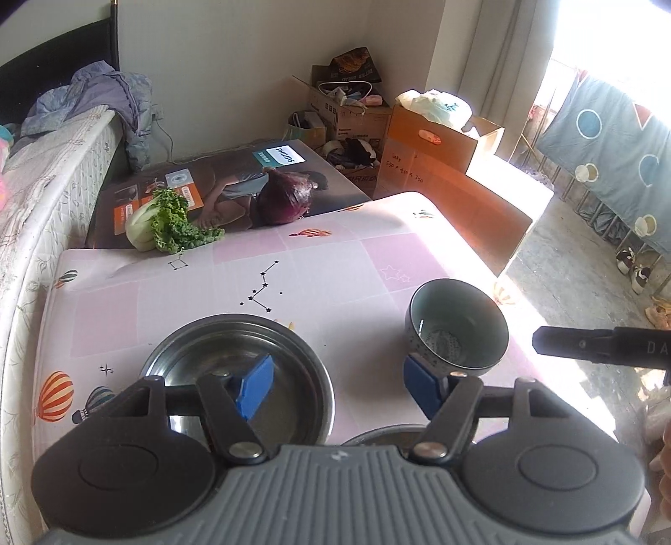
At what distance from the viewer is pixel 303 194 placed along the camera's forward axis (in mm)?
481

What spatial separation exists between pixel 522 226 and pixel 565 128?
5.364ft

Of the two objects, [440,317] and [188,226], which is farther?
[188,226]

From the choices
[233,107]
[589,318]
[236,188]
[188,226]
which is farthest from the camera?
[233,107]

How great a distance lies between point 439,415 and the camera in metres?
0.073

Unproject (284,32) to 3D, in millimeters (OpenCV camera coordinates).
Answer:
(-271, -1274, 1182)

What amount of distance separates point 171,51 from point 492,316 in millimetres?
1667

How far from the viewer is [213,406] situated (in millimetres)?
76

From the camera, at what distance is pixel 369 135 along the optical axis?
4.709 feet

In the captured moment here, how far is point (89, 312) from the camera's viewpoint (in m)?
0.299

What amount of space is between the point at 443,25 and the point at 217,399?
4.847 ft

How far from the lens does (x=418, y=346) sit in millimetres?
278

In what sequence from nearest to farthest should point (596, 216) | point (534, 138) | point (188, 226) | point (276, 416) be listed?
1. point (276, 416)
2. point (188, 226)
3. point (596, 216)
4. point (534, 138)

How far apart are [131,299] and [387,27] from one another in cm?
161.5

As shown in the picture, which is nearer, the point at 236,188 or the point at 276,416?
the point at 276,416

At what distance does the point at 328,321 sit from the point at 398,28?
1.499 meters

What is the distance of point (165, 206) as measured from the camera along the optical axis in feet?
1.374

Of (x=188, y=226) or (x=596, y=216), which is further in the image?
(x=596, y=216)

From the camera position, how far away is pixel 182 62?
1.092 metres

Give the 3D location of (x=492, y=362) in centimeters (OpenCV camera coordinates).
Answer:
(14.8, 7.4, 27.0)

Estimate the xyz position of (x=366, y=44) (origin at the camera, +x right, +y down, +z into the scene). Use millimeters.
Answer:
(150, -1284, 1304)

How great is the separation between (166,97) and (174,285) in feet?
4.679

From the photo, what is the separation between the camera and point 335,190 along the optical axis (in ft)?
2.010
